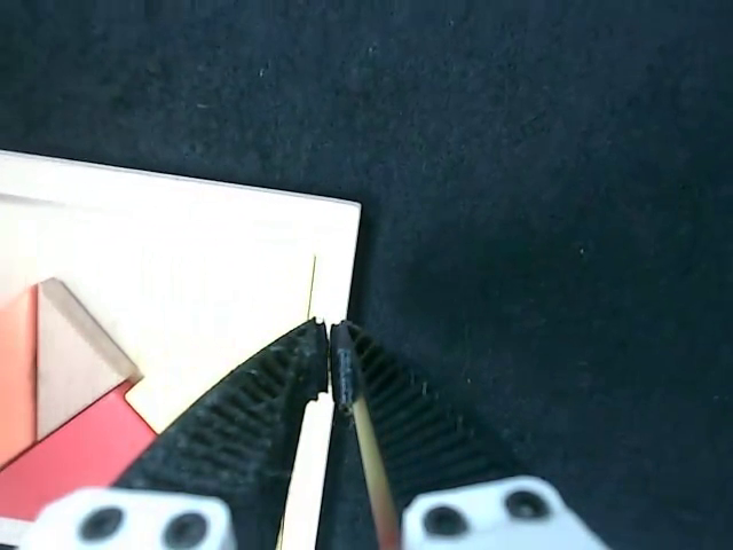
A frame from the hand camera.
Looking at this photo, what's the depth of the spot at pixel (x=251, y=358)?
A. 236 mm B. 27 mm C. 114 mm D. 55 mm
C
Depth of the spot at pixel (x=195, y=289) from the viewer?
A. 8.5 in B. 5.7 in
B
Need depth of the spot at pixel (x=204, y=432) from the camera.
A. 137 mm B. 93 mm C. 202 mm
B
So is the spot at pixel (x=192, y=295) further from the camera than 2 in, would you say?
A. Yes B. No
A
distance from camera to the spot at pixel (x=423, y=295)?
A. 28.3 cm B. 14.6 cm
B
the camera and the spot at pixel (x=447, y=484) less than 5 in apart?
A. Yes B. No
A
